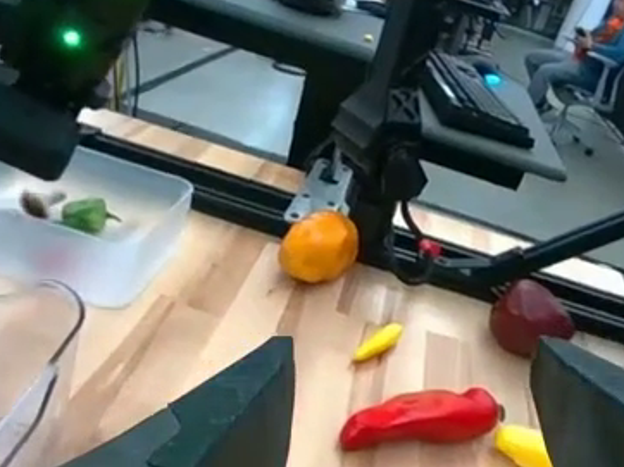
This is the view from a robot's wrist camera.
A curtain is raised over the photo from its bottom edge. Which of the red chili at column 431, row 414 or the green pepper at column 87, row 214 gets covered first?
Answer: the red chili
If I tell a helper to swap the green pepper at column 87, row 214 with the red chili at column 431, row 414, in which direction would they carry the green pepper at column 87, row 214 across the image, left or right?
Answer: right
Which direction, right or left, is a sideways-moving arm going if it passes over the green pepper at column 87, row 214 before the red chili at column 431, row 414?
Answer: right
